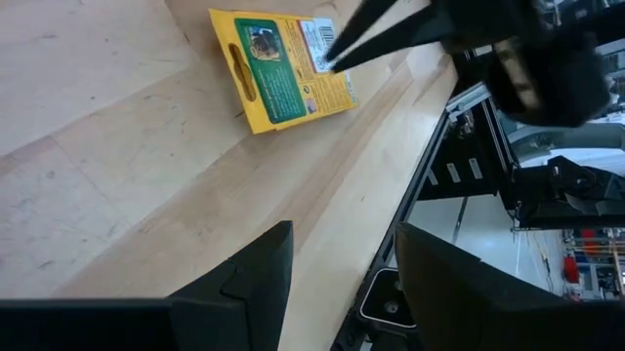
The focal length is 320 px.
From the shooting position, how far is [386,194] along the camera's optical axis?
0.994 feet

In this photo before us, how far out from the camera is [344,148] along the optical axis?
10.28 inches

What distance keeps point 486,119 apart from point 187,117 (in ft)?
1.707

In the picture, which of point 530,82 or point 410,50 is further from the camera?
point 410,50

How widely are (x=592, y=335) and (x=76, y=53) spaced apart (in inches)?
7.42

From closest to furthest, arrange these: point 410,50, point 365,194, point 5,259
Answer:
point 5,259
point 365,194
point 410,50

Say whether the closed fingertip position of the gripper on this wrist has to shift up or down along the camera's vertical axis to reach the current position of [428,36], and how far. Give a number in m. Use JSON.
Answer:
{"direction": "up", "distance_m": 0.089}

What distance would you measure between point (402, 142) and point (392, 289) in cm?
16.2

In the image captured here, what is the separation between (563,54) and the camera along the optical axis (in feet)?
0.492

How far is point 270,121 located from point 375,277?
0.492 feet

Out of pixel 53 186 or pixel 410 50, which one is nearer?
pixel 53 186

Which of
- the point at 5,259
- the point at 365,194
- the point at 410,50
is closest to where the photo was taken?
the point at 5,259

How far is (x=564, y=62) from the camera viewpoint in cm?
15.0

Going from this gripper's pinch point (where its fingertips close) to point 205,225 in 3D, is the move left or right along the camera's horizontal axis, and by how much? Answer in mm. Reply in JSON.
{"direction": "left", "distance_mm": 70}

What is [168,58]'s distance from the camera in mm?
169

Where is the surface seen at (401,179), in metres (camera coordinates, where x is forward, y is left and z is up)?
(0.330, -0.091, -0.001)

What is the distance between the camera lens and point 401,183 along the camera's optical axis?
33.0 centimetres

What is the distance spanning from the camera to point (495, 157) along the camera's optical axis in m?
0.579

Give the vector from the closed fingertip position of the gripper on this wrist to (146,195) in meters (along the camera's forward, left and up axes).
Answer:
(0.045, 0.093, 0.011)

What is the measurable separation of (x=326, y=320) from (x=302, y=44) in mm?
198

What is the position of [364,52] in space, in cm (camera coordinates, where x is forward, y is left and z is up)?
(16.4, -2.6, 6.6)

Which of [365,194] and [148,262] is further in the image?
[365,194]

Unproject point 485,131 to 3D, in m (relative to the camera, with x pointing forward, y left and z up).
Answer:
(0.552, -0.300, 0.083)

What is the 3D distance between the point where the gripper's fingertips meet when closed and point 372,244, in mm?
178

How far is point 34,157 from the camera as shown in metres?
0.125

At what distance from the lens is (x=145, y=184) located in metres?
0.155
